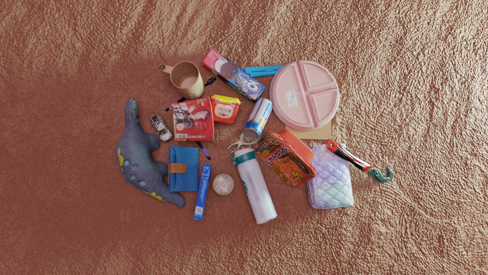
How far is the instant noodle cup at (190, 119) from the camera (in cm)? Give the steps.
Opposite edges: (193, 99), (193, 141)
True span ≈ 12.0 cm
Span in pixels = 141 - 99 = 42 px
Focal length ≈ 350 px
Distance from the camera = focal length × true span / span in pixels = 350 × 12.0 / 42 = 100.0 cm
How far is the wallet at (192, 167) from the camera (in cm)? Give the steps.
Opposite edges: (183, 146), (183, 191)
True span ≈ 13.2 cm
Span in pixels = 191 - 146 = 45 px
Distance from the camera = focal length × true span / span in pixels = 350 × 13.2 / 45 = 102.7 cm
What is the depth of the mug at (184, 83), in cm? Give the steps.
Opposite edges: (163, 63), (194, 99)
True span ≈ 14.1 cm
Span in pixels = √((194 - 163)² + (99 - 63)²) = 48 px
Distance from the camera = focal length × true span / span in pixels = 350 × 14.1 / 48 = 102.8 cm
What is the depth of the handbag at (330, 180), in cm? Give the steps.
Opposite edges: (324, 144), (324, 209)
True span ≈ 19.5 cm
Span in pixels = 209 - 144 = 65 px
Distance from the camera = focal length × true span / span in pixels = 350 × 19.5 / 65 = 105.0 cm
